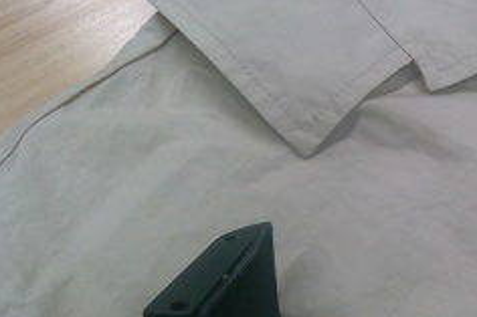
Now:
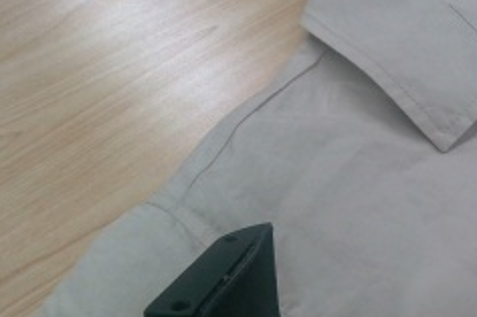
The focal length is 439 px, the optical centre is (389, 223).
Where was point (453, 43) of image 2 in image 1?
[324, 14]
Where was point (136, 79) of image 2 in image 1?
out of view
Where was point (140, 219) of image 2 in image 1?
out of view
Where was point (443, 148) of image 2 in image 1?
[305, 152]
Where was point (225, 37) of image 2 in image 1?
[62, 12]
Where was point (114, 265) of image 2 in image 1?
out of view
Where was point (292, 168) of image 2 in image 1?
[96, 183]
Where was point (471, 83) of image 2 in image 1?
[343, 66]
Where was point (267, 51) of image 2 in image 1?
[111, 29]
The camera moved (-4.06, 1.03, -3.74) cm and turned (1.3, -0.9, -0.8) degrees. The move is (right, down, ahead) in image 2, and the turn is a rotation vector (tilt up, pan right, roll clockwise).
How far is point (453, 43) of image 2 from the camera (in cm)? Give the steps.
Same point in image 1: (324, 14)
Lens distortion: small
With the camera's turn undone = (324, 14) rotated by (-1.3, 0.9, 0.8) degrees = (334, 26)
Disparity in x = 334 − 453 = -119 px
Pixels from centre = 334 − 389 = -55 px
Depth = (focal length × move right − pixels from centre × move ahead) ÷ disparity = (439 × (-4.06) − (-55) × (-3.74)) ÷ (-119) = (-1782.34 − 205.7) ÷ (-119) = -1988.04 ÷ (-119) = 16.7 cm
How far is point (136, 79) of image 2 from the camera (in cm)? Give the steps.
Same point in image 1: out of view, so can't triangulate
Depth ≈ 18.5 cm
